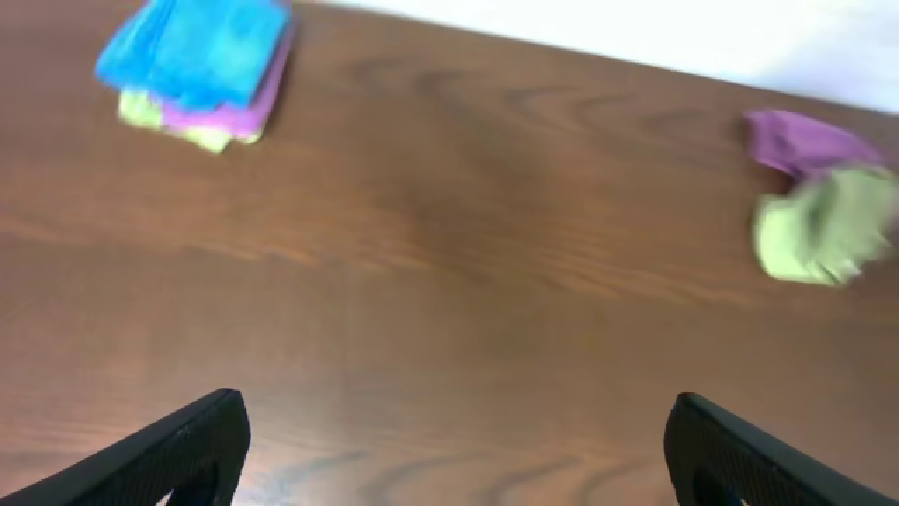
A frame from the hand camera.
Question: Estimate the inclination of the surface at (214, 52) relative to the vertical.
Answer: 83 deg

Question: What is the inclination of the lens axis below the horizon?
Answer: 69 deg

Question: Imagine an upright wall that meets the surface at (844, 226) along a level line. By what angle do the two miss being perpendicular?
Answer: 22 deg

